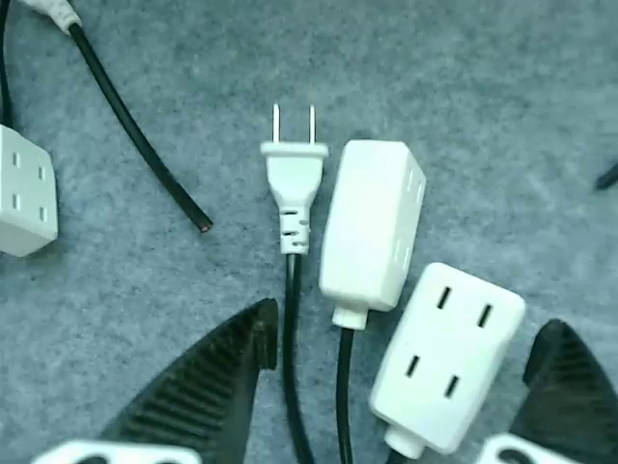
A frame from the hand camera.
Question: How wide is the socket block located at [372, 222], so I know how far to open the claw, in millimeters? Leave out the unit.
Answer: 28

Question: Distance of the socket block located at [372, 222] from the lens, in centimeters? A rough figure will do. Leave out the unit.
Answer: 13

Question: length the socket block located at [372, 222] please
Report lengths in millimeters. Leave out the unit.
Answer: 58

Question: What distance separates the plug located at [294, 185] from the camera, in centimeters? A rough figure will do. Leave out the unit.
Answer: 15

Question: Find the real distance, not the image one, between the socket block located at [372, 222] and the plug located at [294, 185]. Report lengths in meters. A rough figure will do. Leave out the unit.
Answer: 0.04

